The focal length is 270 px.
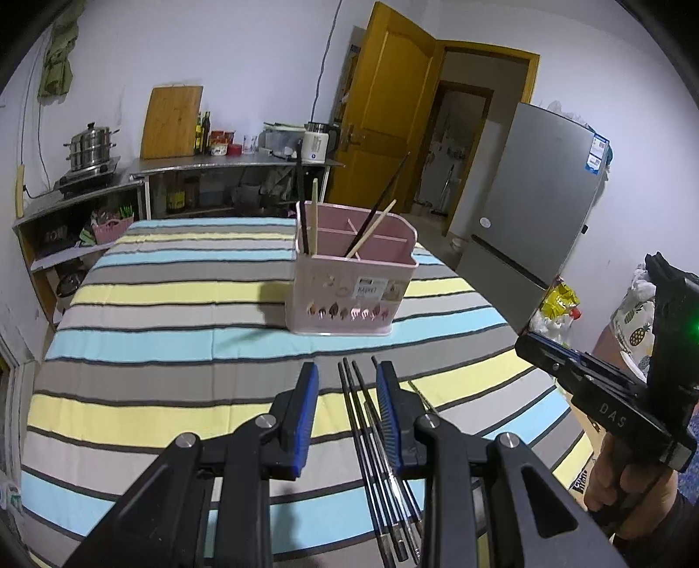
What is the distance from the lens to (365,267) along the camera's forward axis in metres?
0.292

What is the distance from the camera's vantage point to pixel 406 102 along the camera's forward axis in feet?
5.018

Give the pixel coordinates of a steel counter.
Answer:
[236,164]

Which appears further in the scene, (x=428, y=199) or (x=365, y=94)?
(x=428, y=199)

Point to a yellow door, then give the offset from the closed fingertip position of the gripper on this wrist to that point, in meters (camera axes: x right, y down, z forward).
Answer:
(385, 118), offset (0.269, -1.278, 1.394)

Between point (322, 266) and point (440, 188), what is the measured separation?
4151 millimetres

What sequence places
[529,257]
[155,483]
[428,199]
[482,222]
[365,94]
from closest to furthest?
[155,483], [529,257], [482,222], [365,94], [428,199]

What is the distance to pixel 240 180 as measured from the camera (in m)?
1.506

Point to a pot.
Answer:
(90, 149)

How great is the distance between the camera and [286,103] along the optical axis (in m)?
1.383

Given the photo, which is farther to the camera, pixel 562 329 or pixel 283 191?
pixel 283 191

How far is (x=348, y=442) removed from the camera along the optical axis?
0.753 feet

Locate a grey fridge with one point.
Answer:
[533,197]

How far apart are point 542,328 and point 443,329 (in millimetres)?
1136

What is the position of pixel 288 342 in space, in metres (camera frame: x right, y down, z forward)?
(-0.068, 0.050, 0.313)

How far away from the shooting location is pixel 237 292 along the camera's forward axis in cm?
36.3

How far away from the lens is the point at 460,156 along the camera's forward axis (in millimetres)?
3536

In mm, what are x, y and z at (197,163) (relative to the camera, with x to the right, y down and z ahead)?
(-688, -634, 994)

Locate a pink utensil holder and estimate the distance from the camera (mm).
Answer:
(350,280), 300 mm

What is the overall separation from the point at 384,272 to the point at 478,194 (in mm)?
2994

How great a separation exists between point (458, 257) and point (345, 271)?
8.728 ft

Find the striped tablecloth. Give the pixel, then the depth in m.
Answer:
[175,315], 0.296 m

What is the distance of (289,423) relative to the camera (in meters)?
0.078
